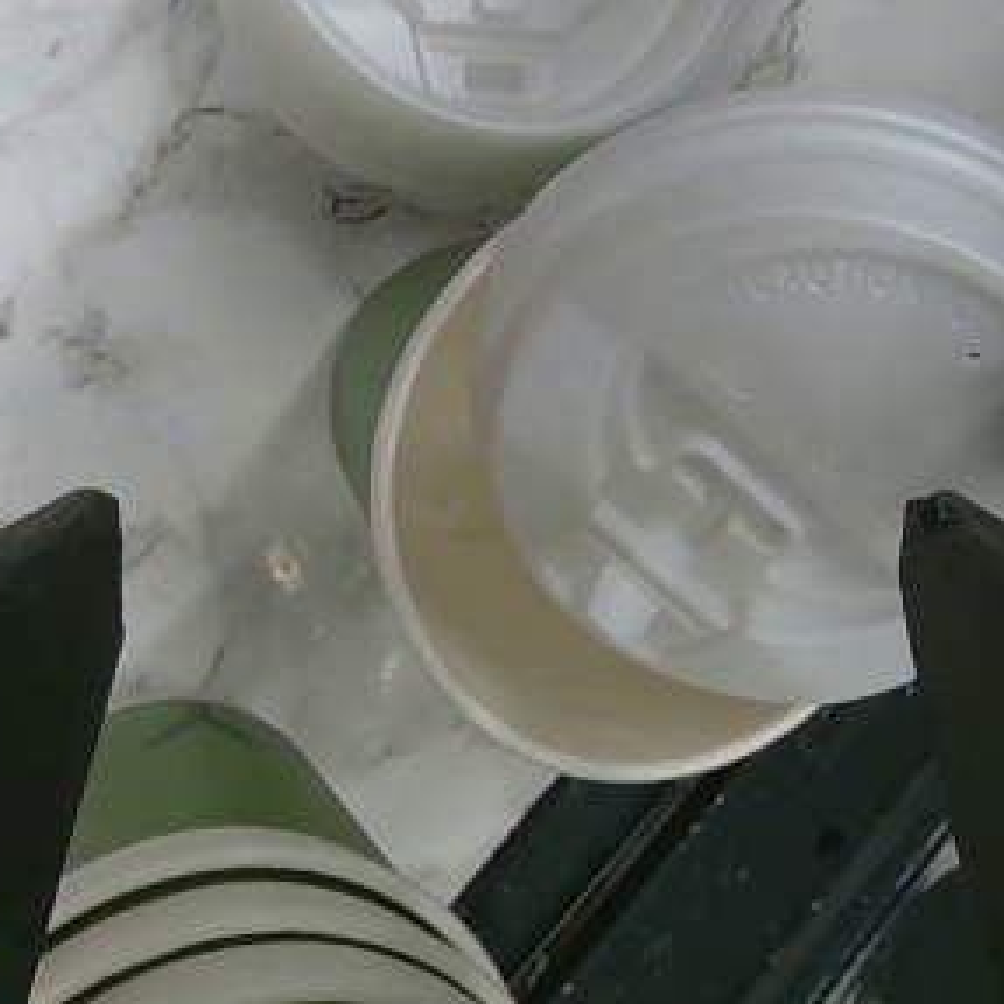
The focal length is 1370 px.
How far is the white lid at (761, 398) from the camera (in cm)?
17.0
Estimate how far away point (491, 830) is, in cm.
31.2
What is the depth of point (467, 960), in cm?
18.6
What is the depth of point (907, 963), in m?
0.352
